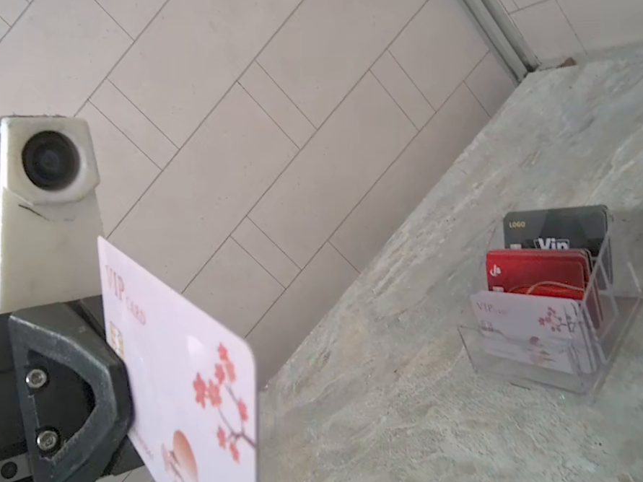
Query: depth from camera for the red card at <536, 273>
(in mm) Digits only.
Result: 420
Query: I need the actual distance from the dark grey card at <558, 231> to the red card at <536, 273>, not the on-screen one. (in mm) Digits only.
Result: 36
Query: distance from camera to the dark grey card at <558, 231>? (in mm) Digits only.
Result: 424
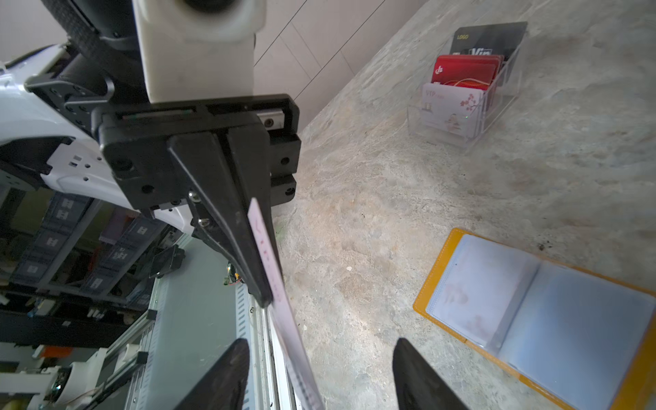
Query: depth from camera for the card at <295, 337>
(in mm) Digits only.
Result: 95
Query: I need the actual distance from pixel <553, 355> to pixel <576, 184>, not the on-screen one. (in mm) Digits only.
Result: 156
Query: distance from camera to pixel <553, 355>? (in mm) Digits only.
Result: 187
